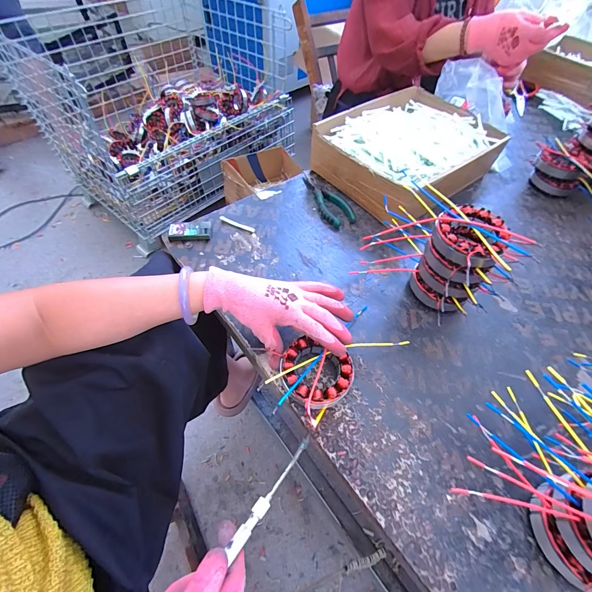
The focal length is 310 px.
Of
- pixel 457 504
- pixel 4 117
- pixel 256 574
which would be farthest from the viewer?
pixel 4 117

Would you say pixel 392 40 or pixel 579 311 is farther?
pixel 392 40

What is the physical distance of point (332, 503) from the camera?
66.1 centimetres

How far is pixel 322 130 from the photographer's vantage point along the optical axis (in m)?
0.58

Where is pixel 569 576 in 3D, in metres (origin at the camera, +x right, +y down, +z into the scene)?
(0.254, 0.260, 0.287)

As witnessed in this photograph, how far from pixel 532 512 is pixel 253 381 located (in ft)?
1.83

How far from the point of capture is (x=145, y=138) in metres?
1.22

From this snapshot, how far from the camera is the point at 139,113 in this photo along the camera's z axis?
4.593 feet

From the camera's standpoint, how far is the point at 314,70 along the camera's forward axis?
42.36 inches

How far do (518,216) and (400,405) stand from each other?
1.571ft

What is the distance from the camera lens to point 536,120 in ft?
2.73

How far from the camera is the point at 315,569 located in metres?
0.70

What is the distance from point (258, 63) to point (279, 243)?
1.18 meters

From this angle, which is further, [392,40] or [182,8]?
[182,8]

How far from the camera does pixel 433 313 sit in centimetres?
45.9

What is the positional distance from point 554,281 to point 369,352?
0.35 meters

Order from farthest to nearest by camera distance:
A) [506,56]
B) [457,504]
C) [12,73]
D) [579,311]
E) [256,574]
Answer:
[12,73] → [256,574] → [506,56] → [579,311] → [457,504]

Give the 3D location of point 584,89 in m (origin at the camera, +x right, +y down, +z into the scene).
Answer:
(0.775, -0.555, 0.832)

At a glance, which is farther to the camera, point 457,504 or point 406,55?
point 406,55

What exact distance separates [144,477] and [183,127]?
112.4cm

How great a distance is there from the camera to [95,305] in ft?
1.08

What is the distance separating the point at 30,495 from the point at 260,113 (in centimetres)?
129.3

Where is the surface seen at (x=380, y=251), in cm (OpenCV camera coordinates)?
(14.3, -7.5, 52.2)
